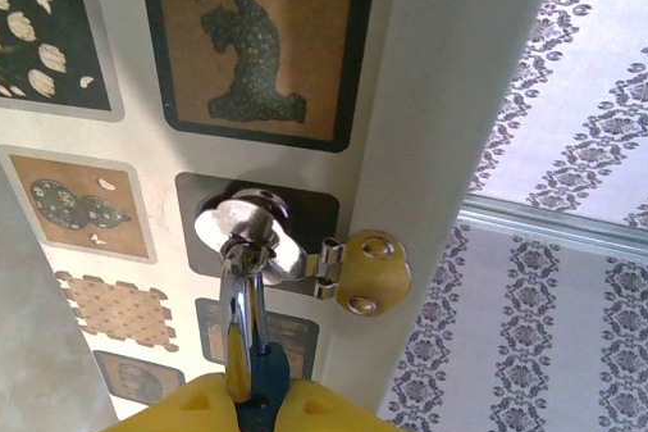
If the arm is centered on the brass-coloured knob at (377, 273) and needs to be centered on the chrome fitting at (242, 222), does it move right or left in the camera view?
left
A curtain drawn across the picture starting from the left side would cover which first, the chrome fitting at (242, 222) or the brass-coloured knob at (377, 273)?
the chrome fitting
